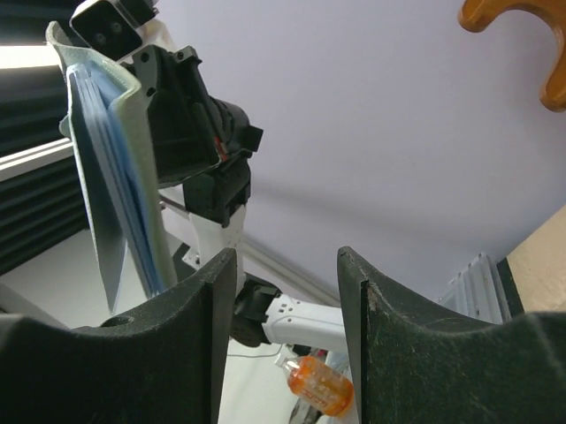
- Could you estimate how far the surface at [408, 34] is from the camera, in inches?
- 21.6 in
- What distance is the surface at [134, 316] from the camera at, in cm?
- 7.7 cm
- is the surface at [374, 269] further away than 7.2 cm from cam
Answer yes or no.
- yes
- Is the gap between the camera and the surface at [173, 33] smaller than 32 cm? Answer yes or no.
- no
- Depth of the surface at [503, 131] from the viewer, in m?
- 0.564 m
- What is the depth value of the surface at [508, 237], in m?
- 0.638 m
